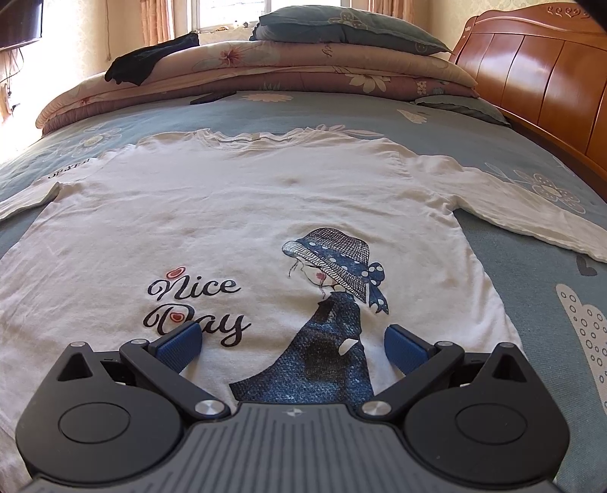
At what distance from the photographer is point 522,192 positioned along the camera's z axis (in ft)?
0.97

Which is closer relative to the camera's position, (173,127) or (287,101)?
(173,127)

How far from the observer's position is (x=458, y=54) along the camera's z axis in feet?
3.51

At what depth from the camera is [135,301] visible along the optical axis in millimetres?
163

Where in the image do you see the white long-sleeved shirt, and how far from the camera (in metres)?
(235, 212), 0.239 metres

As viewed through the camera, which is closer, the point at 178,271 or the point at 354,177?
the point at 178,271

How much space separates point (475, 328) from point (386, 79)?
96.8 centimetres

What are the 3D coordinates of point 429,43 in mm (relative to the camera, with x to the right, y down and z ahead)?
(489, -789, 708)

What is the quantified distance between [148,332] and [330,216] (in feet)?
0.54

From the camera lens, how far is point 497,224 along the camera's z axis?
0.23 meters

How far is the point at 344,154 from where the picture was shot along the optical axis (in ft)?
1.13

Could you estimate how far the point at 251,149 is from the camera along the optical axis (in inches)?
14.18

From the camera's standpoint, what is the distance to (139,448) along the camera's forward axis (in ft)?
0.13

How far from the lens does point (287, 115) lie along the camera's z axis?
520 millimetres

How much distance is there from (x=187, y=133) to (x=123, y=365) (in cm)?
44.1

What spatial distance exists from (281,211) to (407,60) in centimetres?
93.0

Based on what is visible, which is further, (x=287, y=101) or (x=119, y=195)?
(x=287, y=101)

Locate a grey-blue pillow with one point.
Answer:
(349, 27)

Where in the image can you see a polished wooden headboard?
(542, 64)

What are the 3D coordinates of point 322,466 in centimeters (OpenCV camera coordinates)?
(0.5, 3.7, 4.0)
